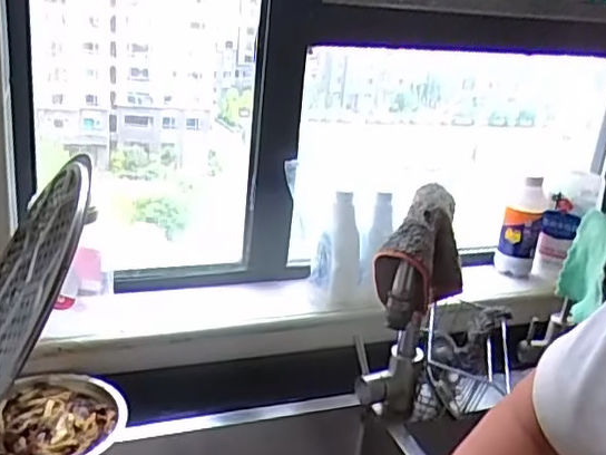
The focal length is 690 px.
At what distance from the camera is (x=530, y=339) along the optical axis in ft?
3.388

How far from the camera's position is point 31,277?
59.4 cm

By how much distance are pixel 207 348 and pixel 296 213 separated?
0.801 ft

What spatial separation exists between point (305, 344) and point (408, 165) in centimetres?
36.9

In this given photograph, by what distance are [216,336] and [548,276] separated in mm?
587

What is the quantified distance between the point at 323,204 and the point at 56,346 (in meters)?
0.439

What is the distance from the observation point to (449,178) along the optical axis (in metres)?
1.238

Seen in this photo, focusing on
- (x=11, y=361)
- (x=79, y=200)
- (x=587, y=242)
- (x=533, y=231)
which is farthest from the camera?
(x=533, y=231)

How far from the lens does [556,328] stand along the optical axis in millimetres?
1015

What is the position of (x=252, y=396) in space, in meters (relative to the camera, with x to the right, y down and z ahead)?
(-0.075, 0.249, 1.021)

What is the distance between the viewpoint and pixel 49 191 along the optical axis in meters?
0.680

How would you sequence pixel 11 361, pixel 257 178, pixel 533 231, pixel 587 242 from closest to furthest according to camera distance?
pixel 11 361, pixel 587 242, pixel 257 178, pixel 533 231

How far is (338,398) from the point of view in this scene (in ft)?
3.137

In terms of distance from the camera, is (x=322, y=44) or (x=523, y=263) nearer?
(x=322, y=44)

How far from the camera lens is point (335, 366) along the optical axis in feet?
3.407

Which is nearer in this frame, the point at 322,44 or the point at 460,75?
the point at 322,44

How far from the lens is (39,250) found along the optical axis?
609 mm

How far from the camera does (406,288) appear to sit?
69.6cm

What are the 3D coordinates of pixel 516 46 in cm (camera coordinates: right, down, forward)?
(32.3, -27.4, 104.4)

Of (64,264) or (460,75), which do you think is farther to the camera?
(460,75)

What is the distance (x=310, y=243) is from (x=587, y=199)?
464mm

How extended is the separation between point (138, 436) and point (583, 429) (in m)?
0.624

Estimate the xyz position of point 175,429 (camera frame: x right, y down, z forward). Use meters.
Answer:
(-0.162, 0.257, 0.877)
